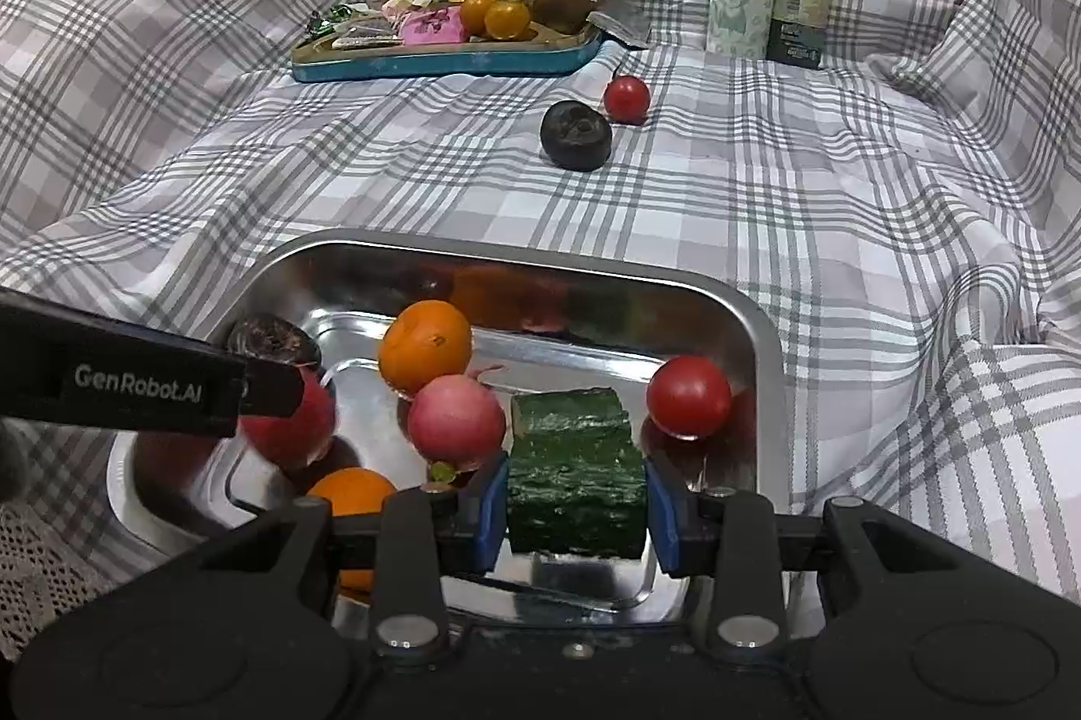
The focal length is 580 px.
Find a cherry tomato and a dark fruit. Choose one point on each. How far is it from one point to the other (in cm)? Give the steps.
Cherry tomato: at (628, 98), depth ≈ 38.6 cm
Dark fruit: at (576, 137), depth ≈ 34.2 cm
Difference in the image plane ≈ 5.7 cm
Depth difference = 38.6 − 34.2 = 4.4 cm
Distance = √(difference in the image plane² + depth difference²) = √(5.7² + 4.4²) = 7.2 cm
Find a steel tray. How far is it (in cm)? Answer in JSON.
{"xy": [559, 320], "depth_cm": 26.8}
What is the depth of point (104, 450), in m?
0.192
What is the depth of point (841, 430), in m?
0.225
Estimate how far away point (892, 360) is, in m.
0.245
